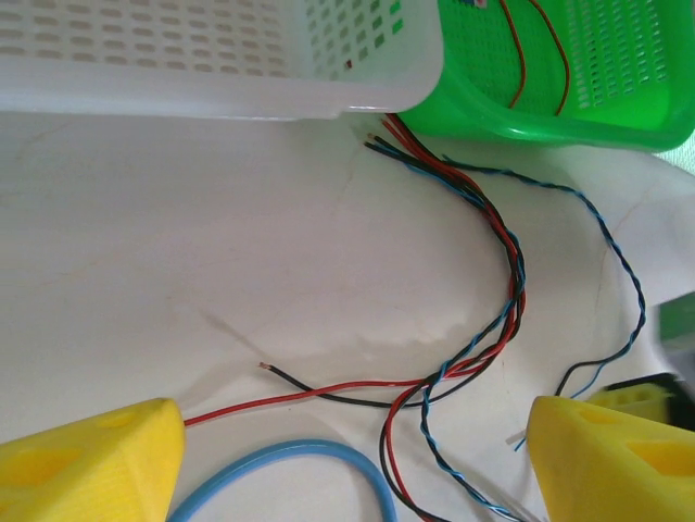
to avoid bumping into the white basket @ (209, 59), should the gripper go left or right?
Right
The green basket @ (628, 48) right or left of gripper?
Right
